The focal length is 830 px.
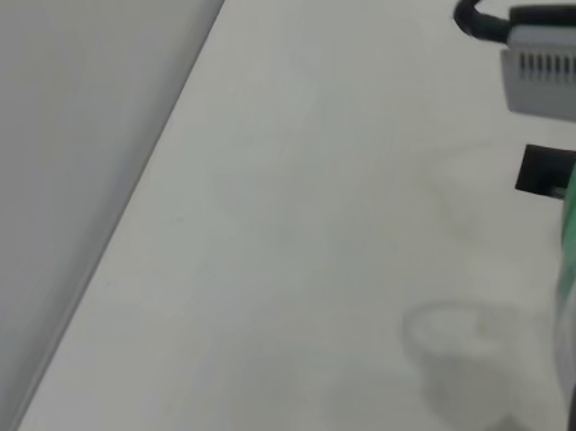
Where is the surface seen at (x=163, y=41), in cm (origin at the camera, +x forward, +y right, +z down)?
(61.9, -9.0, -12.6)

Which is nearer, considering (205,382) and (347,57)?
(205,382)

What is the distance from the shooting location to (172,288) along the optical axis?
467 mm

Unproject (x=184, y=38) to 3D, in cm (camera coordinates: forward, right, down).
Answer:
(65.1, -7.8, -13.5)

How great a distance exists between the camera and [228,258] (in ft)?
1.572

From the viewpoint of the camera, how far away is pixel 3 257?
470 mm

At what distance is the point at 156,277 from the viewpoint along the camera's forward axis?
47.5 cm

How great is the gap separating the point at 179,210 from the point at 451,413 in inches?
8.40

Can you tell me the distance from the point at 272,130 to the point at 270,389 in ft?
0.692

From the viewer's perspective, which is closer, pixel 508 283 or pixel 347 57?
pixel 508 283

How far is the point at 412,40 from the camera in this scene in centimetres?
62.7

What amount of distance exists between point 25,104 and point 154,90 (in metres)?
0.147

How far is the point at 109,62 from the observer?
0.554 m

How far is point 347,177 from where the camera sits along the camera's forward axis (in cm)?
51.7

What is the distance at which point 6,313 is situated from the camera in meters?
0.477

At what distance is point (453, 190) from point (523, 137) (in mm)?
69

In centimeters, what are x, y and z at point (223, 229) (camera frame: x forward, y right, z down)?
(49.7, -3.8, 0.9)

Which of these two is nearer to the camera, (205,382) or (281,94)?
(205,382)

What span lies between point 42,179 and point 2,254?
0.053 m

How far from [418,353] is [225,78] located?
284 mm

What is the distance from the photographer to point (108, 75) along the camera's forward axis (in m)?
0.554
